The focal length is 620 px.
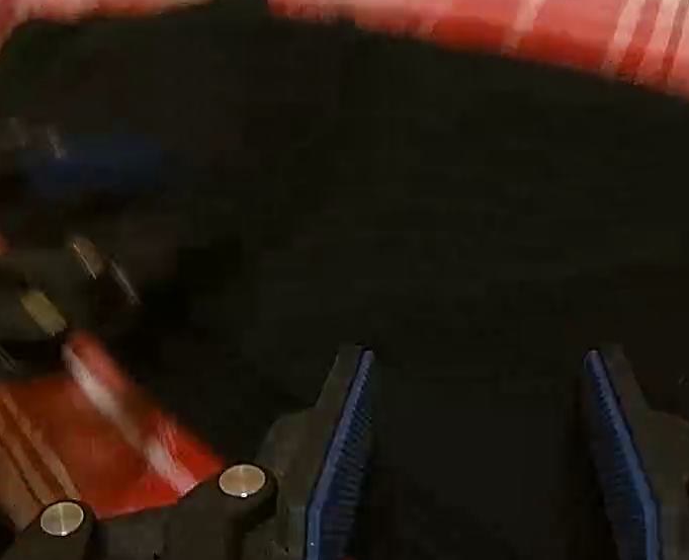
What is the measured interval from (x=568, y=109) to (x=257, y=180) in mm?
107

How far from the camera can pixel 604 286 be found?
0.140m

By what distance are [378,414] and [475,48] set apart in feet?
0.408

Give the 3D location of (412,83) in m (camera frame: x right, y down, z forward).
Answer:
(0.022, -0.065, 0.199)

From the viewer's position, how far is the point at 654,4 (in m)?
0.196

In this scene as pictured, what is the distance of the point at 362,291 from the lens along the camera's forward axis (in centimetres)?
17.3

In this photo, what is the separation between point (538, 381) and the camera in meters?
0.138

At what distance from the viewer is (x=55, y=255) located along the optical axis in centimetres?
16.0

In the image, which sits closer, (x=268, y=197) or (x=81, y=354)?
(x=268, y=197)

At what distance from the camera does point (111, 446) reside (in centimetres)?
21.1

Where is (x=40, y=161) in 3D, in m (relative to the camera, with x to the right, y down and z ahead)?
(-0.121, -0.041, 0.221)

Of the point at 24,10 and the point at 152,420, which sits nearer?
the point at 152,420

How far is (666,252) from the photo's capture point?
0.136 m

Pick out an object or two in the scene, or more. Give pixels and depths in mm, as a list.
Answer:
- pants (672,272): 133 mm

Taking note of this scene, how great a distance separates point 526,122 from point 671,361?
0.083m

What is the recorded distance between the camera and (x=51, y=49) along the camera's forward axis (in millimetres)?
373

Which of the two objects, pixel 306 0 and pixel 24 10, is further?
pixel 24 10

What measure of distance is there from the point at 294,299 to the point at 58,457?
126mm
